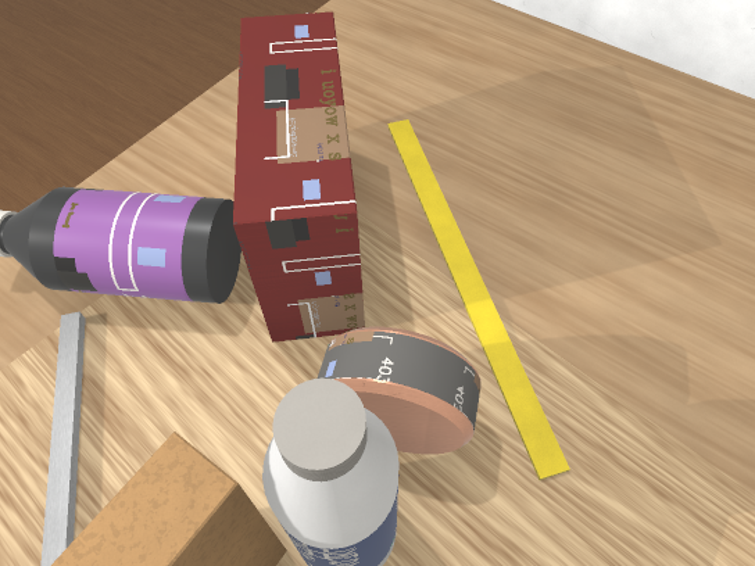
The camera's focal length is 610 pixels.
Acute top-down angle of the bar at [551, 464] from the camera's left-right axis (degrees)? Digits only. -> 74
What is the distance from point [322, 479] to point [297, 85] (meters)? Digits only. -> 0.227
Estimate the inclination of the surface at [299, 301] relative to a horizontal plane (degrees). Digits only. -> 90
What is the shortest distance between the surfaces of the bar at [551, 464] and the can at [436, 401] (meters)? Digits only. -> 0.033
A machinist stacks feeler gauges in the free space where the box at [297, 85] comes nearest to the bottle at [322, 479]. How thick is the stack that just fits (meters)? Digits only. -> 0.087
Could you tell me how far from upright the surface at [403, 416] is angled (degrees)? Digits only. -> 0
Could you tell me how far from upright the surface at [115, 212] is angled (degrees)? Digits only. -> 88
